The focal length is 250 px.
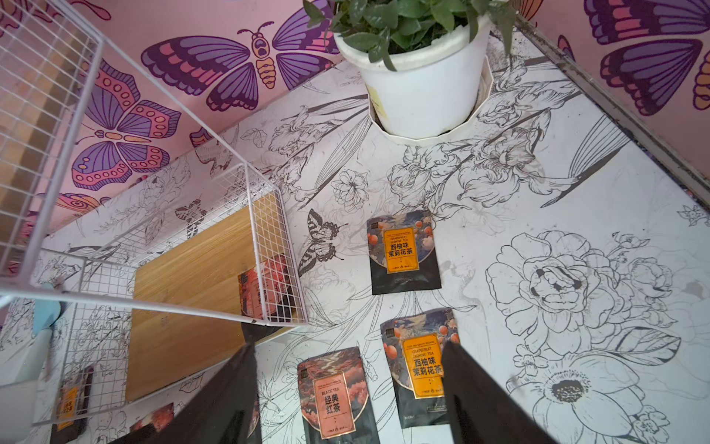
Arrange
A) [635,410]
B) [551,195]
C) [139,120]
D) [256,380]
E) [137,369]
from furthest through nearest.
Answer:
[139,120], [137,369], [551,195], [635,410], [256,380]

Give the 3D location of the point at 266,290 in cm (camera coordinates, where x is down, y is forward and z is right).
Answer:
(8.4, 31.2, -10.3)

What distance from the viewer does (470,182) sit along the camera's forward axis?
29.7 centimetres

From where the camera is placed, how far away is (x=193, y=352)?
13.08 inches

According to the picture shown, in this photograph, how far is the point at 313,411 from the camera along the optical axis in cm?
27.1

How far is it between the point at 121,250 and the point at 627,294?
738 mm

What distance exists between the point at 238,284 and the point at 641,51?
21.19 inches

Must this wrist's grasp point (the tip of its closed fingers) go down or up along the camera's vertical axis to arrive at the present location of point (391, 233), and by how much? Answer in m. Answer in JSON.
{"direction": "up", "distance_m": 0.033}

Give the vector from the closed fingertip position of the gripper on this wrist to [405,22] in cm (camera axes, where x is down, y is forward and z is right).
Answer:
(-18.6, 9.1, 4.2)

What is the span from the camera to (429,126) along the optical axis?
305mm

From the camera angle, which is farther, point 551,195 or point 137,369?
point 137,369

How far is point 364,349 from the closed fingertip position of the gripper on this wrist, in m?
0.201

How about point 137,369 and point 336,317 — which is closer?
point 336,317

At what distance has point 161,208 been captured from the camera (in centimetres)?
48.8

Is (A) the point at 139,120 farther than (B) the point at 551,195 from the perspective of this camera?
Yes

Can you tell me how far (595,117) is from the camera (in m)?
0.275

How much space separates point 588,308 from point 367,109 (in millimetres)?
343

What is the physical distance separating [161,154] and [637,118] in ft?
2.594

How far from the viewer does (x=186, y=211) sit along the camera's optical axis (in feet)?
1.507

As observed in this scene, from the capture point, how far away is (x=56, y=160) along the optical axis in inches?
5.07

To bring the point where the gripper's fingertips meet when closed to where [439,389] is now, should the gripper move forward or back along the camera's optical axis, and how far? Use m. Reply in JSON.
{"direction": "forward", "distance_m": 0.140}

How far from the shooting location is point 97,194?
1.897ft

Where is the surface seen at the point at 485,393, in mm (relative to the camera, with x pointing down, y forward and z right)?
(45, 69, 38)

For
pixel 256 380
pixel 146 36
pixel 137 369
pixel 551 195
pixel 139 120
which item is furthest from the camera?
pixel 139 120

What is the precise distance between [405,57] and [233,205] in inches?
13.24

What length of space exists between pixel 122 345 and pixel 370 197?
45.3cm

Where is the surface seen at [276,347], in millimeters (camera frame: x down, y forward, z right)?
(151, 312, -90)
